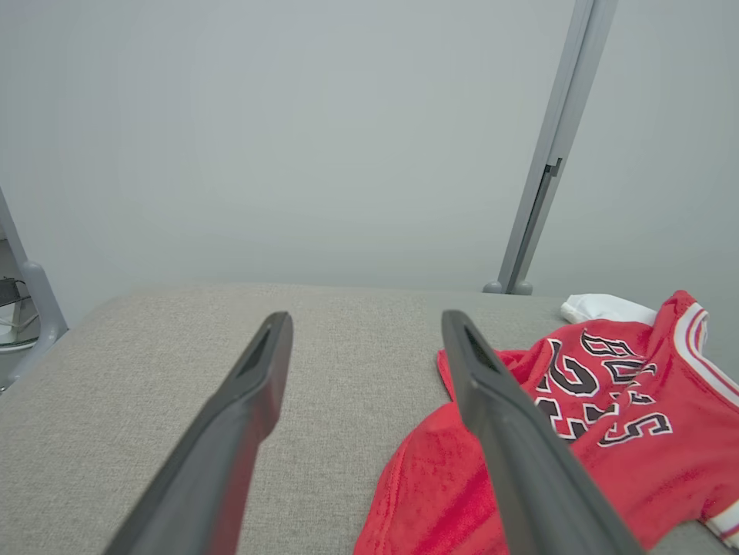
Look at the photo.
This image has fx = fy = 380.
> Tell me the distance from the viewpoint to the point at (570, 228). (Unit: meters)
approximately 0.775 m
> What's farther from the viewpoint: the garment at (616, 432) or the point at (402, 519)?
the garment at (616, 432)
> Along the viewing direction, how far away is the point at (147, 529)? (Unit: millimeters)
approximately 51 mm
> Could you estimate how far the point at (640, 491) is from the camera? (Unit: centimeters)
approximately 22.8 cm
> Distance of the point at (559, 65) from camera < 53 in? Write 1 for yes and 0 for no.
1
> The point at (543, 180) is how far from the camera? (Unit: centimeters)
approximately 73.2 cm
